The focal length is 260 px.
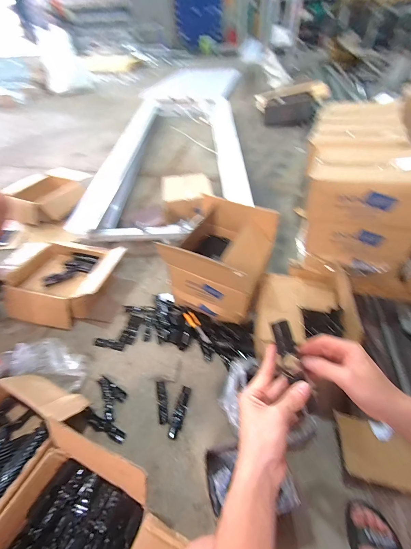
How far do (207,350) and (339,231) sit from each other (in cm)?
60.2

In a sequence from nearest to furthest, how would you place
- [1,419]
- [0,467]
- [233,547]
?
[233,547] < [0,467] < [1,419]

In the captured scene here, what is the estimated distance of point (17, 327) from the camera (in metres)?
1.126

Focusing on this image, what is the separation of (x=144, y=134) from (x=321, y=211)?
6.617 feet

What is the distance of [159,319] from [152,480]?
51.7cm

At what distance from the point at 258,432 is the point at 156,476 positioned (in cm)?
56.2

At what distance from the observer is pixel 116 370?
936 mm

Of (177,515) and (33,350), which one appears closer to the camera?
(177,515)

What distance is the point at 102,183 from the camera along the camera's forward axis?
1.666 m

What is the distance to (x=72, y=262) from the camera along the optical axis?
121.0 centimetres

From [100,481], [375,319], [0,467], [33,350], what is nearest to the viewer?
[100,481]

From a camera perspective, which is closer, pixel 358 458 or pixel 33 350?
pixel 358 458

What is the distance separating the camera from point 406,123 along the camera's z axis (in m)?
1.044

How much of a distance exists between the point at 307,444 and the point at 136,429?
1.643ft

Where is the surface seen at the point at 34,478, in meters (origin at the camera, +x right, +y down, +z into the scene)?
(-0.421, 0.504, 0.650)

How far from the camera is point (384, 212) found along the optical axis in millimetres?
736

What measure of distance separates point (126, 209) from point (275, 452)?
163.1cm

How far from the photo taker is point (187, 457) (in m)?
0.753

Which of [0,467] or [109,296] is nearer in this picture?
[0,467]

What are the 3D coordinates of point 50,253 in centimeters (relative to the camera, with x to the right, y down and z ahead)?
(-71.7, -9.9, 121.8)

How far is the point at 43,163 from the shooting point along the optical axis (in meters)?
2.228

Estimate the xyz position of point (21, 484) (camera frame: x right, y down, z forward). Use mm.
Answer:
(-440, 502, 630)

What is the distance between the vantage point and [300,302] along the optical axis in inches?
37.89
